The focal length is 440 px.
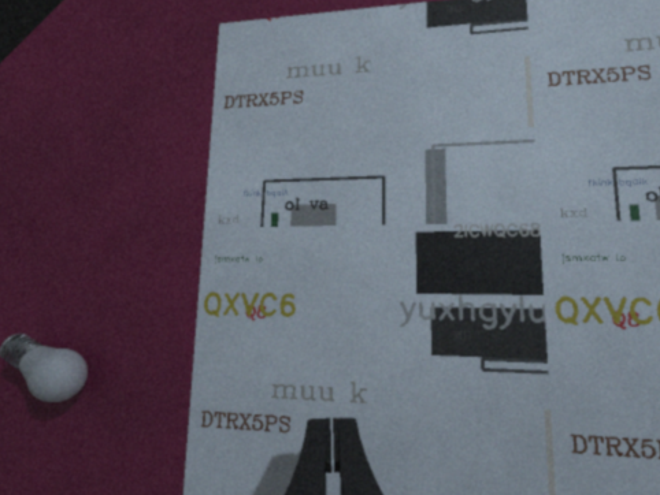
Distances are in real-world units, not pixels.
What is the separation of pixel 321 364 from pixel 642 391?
109 mm

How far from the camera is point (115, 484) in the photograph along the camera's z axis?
0.172 meters

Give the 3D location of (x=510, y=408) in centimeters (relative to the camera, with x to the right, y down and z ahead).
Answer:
(6.2, 5.5, 15.2)

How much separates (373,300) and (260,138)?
0.272 feet

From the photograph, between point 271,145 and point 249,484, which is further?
point 271,145

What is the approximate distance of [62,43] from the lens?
0.217 meters

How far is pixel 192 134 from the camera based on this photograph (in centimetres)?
19.4

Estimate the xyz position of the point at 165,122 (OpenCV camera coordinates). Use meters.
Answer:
(-0.074, -0.056, 0.198)

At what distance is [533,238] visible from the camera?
0.527 ft

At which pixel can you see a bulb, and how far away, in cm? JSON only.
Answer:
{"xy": [45, 368], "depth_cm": 16.5}

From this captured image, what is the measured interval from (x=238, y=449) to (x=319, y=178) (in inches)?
4.30

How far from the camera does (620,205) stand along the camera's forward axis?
0.157m

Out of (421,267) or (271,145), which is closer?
(421,267)

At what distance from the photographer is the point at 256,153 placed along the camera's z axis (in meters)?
0.187

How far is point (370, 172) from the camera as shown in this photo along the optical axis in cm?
17.6

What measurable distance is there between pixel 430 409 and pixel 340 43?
0.152 meters

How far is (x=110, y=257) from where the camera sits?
190 mm
